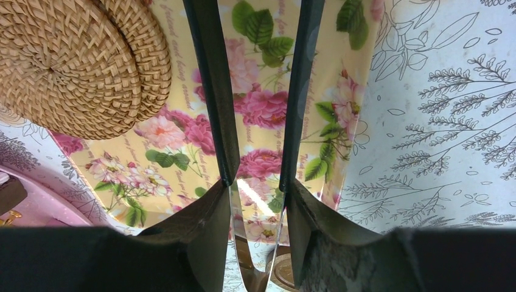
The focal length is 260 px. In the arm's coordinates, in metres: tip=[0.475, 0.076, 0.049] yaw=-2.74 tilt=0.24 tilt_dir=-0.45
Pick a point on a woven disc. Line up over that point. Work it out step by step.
Woven disc: at (70, 85)
Where the gripper would land: (268, 139)
Offset right in the picture ≈ -0.118 m
Offset up in the picture ≈ 0.040 m
Picture right, in the arm's axes = (cos(yaw), sin(yaw)) = (cos(-2.74), sin(-2.74)) = (-0.920, -0.391)
Picture up, in the arm's axes = (-sin(yaw), cos(yaw)) = (0.391, -0.920)
Move = offset right × picture right + offset up × picture up = -0.118 × (-0.920, -0.391) + 0.040 × (0.391, -0.920) = (0.124, 0.009) m
Target = tip + move = (0.475, 0.076) + (0.124, 0.009) = (0.599, 0.085) m
Length of the move = √(0.124² + 0.009²) = 0.124 m
Lined up to begin with (within 0.02 m)? 0.124 ≥ 0.02, so no
